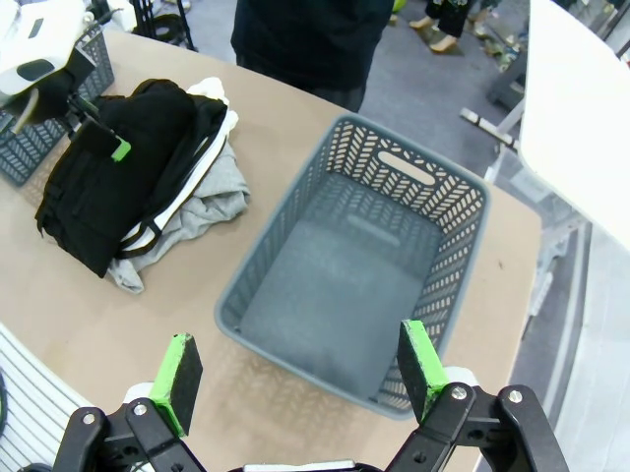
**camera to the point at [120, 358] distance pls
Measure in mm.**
404 millimeters

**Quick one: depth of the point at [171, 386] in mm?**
98 millimeters

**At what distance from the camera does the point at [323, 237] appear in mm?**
496 millimeters

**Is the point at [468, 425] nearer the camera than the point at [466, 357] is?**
yes

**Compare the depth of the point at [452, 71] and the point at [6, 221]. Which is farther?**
the point at [452, 71]

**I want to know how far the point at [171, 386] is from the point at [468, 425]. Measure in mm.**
89 millimeters

